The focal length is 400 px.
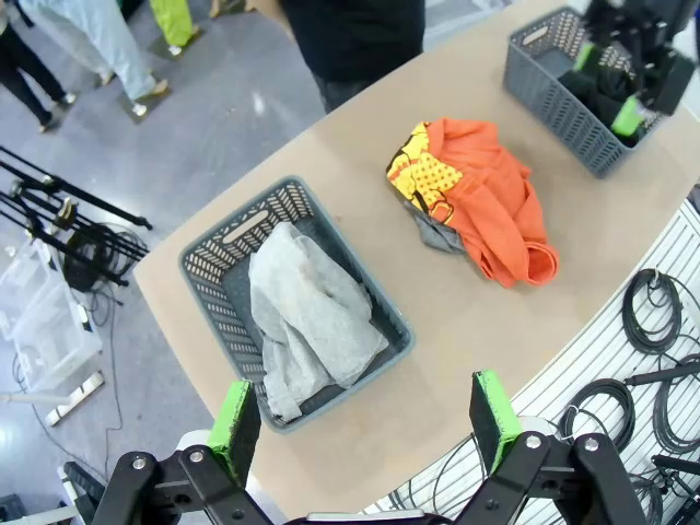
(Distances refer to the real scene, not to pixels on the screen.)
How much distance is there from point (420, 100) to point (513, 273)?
0.377 metres

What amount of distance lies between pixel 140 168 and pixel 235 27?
104.2 cm

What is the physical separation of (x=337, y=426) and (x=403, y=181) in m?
0.401

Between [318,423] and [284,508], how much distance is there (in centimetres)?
16.1

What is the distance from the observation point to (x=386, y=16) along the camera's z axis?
2.271ft

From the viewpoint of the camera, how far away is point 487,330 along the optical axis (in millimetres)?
590

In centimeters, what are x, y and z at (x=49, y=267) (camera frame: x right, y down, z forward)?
(-156.8, 2.2, 166.7)

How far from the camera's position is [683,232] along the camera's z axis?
705 millimetres

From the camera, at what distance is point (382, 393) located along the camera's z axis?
589 millimetres

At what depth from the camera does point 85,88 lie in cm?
214.6

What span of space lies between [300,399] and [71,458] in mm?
1840

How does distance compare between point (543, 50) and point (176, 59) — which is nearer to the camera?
point (543, 50)

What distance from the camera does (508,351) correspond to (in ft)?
1.894

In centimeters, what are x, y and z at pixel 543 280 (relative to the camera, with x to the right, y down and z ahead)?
(29.0, 2.6, 54.4)

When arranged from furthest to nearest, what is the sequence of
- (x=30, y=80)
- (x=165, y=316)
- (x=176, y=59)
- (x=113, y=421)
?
1. (x=30, y=80)
2. (x=176, y=59)
3. (x=113, y=421)
4. (x=165, y=316)

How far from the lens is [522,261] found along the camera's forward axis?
556 mm

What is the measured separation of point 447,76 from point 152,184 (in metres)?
1.620

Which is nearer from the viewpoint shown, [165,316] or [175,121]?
[165,316]

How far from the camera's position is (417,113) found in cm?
70.7

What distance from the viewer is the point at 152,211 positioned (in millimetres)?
1774

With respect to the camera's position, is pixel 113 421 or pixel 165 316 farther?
pixel 113 421

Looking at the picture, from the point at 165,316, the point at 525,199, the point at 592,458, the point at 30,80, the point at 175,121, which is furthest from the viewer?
the point at 30,80

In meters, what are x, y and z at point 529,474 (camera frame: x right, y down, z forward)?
(0.045, 0.053, 0.082)
